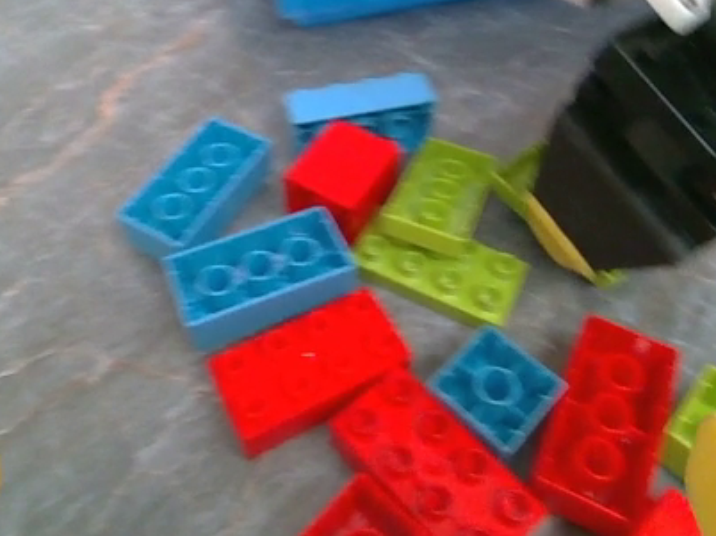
> If the arm jogs its gripper a bit to the left in the camera image, does that move it away from or toward the small blue studded brick @ 219,170?
toward
> If paper is unrolled rightward across the image from beyond both, which of the small blue studded brick @ 219,170 or the small red studded plastic brick @ 398,433 vanishes under it second?
the small red studded plastic brick
